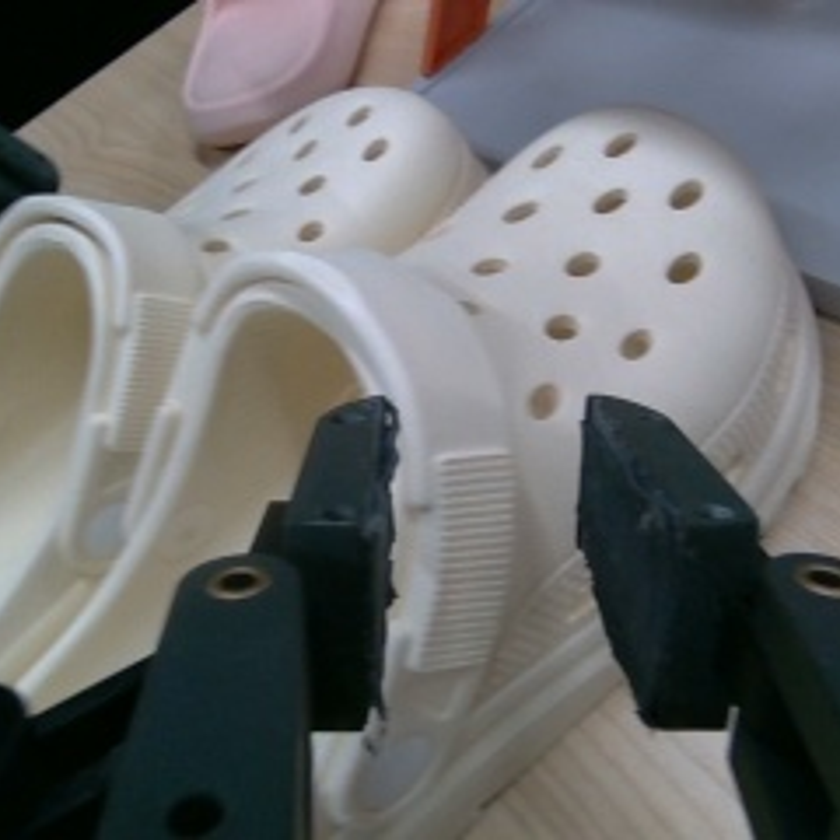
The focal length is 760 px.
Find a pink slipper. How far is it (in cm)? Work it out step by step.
Position in the image: (274, 57)
Edges: (190, 73), (351, 73)
Apparent size = 351 − 190 = 161 px
Physical size ≈ 8.1 cm
Depth = focal length × physical size ÷ apparent size = 760 × 8.1 ÷ 161 = 38.2 cm
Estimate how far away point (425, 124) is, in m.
0.232
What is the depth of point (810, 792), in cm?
6.5
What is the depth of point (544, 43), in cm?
32.4
